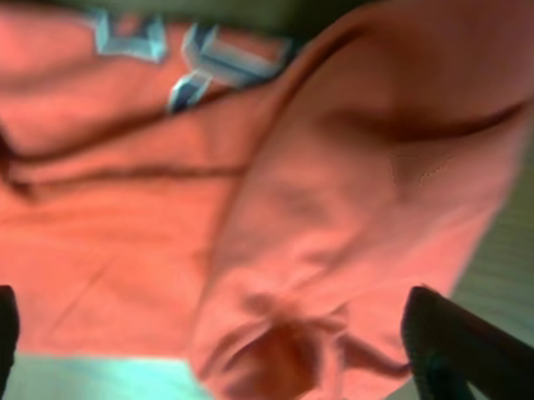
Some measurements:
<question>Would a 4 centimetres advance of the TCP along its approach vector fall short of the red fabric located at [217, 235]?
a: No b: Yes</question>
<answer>b</answer>
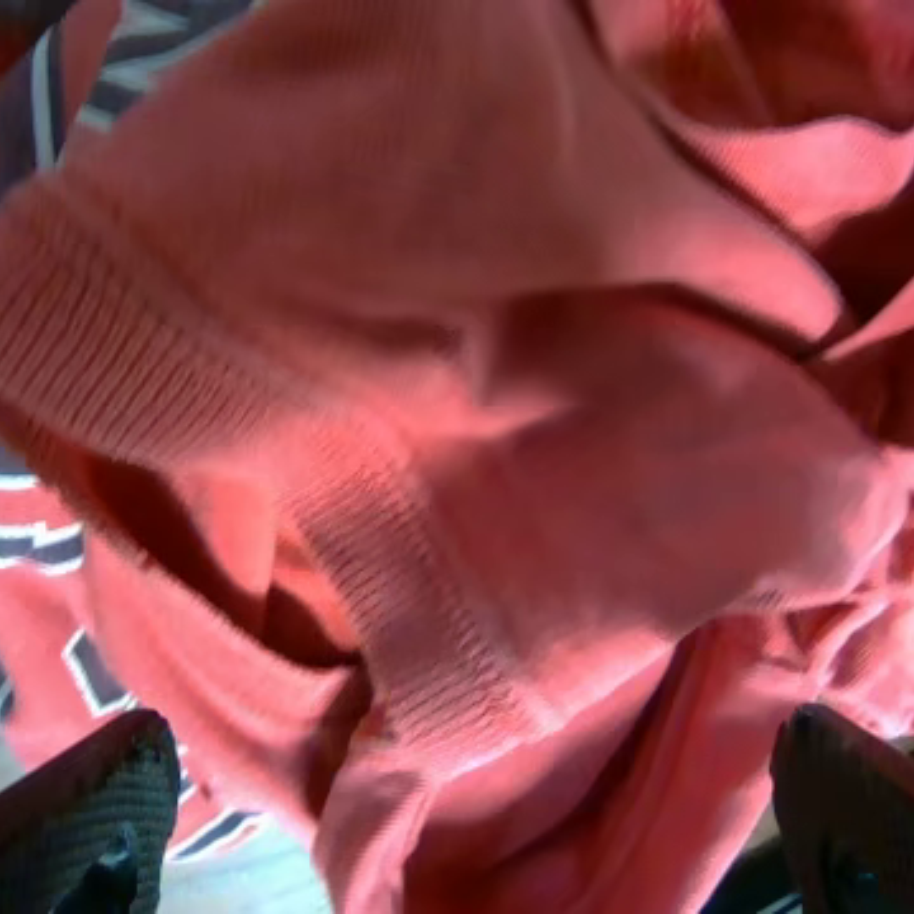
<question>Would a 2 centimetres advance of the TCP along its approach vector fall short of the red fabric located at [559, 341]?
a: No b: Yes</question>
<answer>b</answer>
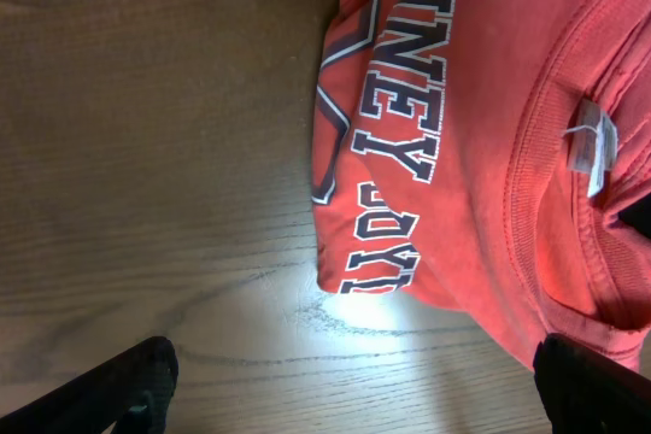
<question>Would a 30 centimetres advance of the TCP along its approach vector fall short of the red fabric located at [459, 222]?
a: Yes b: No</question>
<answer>b</answer>
